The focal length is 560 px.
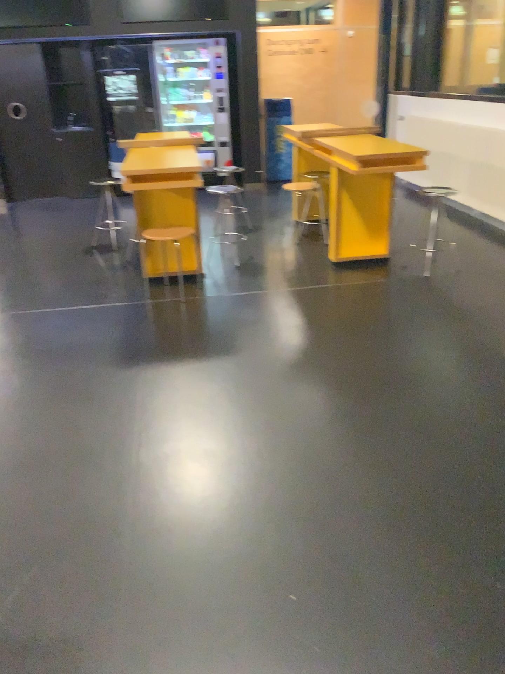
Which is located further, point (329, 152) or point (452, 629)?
point (329, 152)

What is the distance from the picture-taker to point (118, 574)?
175 centimetres

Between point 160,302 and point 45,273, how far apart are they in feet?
4.30

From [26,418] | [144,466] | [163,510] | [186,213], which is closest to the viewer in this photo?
[163,510]

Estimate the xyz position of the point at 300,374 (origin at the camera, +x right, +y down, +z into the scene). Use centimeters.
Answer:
(25, 23, 287)

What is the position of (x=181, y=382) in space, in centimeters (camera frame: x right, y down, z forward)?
(-36, 27, 287)

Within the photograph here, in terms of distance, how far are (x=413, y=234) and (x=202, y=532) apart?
11.2ft

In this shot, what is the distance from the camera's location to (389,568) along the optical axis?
173cm

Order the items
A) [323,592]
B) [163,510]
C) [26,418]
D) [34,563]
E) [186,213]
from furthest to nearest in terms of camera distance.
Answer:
[186,213], [26,418], [163,510], [34,563], [323,592]

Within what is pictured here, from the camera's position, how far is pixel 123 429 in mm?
2494

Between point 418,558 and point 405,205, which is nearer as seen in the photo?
point 418,558

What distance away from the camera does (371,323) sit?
3.39m

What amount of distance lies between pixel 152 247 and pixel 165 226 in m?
0.24

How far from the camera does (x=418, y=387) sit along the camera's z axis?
2.70 meters

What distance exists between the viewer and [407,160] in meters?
3.71

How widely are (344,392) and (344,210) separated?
2035 millimetres

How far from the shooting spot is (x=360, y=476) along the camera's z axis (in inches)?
83.8

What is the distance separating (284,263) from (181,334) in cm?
148

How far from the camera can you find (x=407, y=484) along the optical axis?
2076 millimetres

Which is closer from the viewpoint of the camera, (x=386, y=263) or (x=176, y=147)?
(x=176, y=147)

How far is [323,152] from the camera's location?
4.14m

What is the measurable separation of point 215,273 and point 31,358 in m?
1.65

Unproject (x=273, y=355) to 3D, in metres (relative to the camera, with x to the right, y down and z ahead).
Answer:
(0.12, 0.14, 3.08)
